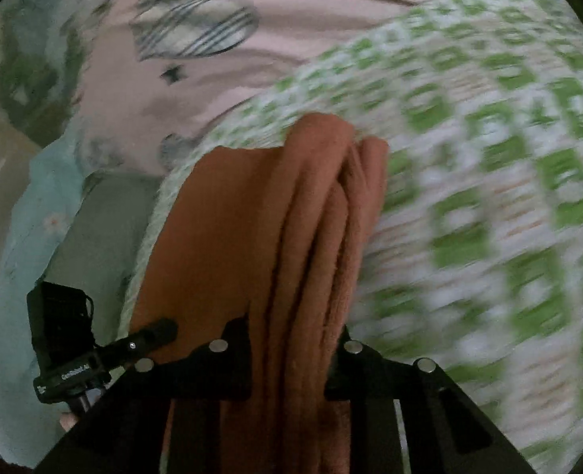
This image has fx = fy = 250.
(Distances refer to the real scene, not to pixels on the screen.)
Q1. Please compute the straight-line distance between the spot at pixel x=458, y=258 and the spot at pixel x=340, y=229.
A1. Approximately 74 mm.

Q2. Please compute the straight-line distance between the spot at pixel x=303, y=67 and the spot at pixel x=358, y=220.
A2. Approximately 300 mm.

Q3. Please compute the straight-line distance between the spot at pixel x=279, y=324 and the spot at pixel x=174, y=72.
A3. Approximately 415 mm.

